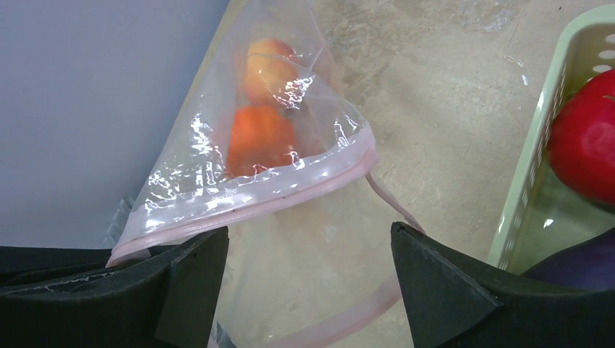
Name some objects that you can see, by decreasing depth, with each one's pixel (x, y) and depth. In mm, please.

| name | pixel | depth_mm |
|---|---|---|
| light green plastic basket | [541, 217] | 222 |
| purple eggplant | [589, 264] | 163 |

